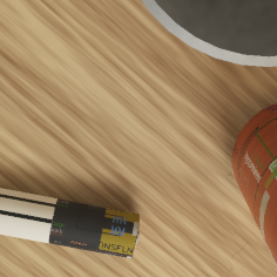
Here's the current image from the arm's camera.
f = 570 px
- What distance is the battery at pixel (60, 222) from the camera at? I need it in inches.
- The camera is 10.0 in from the battery at pixel (60, 222).
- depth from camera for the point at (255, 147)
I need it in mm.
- 230 mm or so.
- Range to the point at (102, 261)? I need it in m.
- About 0.281 m.
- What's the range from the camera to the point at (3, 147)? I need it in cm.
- 26.5 cm or so.
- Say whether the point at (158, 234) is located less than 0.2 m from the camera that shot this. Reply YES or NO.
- NO
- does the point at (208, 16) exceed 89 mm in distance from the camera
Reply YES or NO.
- YES
